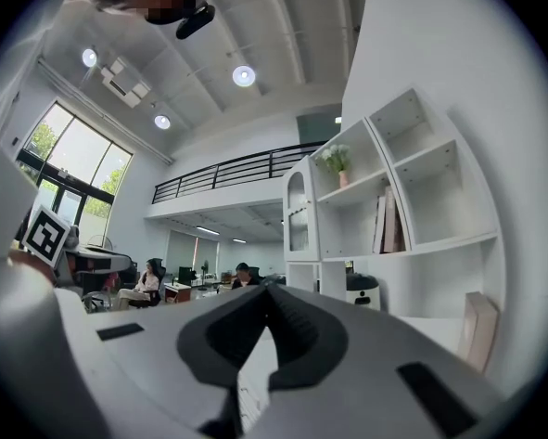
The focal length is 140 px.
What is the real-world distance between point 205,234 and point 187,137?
417.6cm

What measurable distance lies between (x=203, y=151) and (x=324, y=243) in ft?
15.058

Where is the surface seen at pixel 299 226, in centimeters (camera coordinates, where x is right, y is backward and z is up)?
(15.3, -84.5, -4.6)

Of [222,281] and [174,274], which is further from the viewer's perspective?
[222,281]

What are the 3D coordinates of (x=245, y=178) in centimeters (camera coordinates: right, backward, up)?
(-66.9, -313.3, 95.3)

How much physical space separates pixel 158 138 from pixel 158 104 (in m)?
1.324

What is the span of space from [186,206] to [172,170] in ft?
7.124

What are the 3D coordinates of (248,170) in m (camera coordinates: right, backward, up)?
(-0.591, -3.159, 1.166)

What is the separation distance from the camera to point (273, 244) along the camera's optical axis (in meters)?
6.428

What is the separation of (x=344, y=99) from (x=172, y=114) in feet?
17.123

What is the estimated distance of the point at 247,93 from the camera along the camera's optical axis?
3.428 meters

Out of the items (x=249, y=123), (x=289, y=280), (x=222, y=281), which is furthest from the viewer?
(x=222, y=281)

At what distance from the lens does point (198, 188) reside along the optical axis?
3.478 m

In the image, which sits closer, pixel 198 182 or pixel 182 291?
pixel 182 291

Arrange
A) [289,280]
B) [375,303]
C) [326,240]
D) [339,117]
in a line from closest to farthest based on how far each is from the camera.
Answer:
1. [326,240]
2. [289,280]
3. [375,303]
4. [339,117]

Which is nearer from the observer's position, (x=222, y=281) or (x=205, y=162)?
(x=205, y=162)

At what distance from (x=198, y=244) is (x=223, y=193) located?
4.084m

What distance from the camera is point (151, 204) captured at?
385.7 centimetres

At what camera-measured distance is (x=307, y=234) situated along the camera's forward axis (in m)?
0.770

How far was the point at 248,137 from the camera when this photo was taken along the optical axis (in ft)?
11.448

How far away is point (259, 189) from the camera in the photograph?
271.5 cm

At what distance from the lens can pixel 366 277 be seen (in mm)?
1248

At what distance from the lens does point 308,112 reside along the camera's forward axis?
3208 millimetres
